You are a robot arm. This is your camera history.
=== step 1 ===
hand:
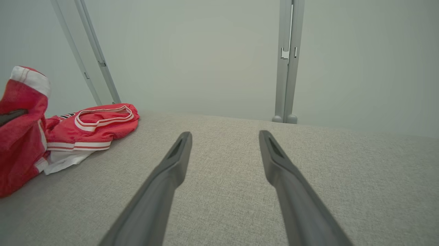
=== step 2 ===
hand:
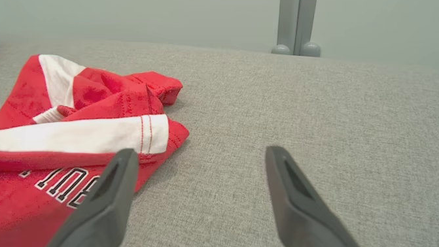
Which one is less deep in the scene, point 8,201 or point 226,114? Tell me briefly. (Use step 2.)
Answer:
I'd say point 8,201.
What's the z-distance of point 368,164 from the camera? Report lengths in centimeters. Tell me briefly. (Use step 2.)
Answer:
It's 22.6 centimeters away.
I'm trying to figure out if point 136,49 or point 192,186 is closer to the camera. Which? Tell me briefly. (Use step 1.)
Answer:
That would be point 192,186.
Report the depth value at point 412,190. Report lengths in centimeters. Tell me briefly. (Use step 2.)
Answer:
Roughly 20.9 centimeters.
